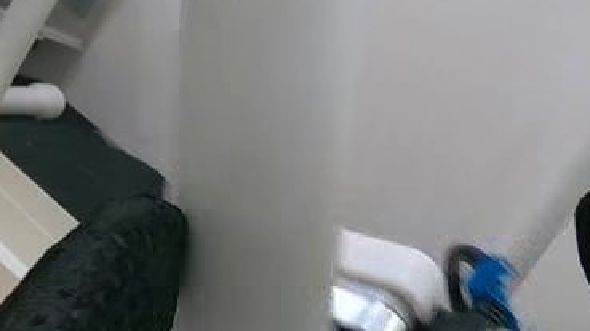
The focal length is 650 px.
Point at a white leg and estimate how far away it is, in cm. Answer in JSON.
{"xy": [261, 160], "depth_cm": 9.9}
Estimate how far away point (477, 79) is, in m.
0.768
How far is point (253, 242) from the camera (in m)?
0.100
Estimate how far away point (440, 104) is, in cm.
77.7
